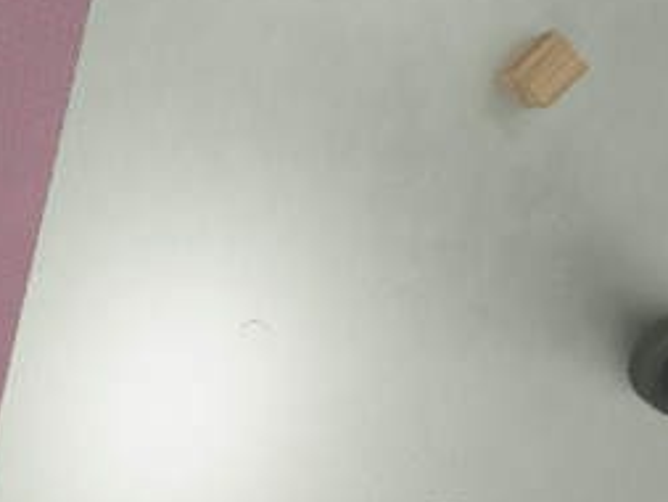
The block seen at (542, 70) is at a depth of 36.2 centimeters.
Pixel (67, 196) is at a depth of 37.9 centimeters.
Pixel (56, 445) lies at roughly 43.0 centimeters from the camera.
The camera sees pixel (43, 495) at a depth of 44.2 centimeters.
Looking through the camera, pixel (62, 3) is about 115.7 centimeters away.
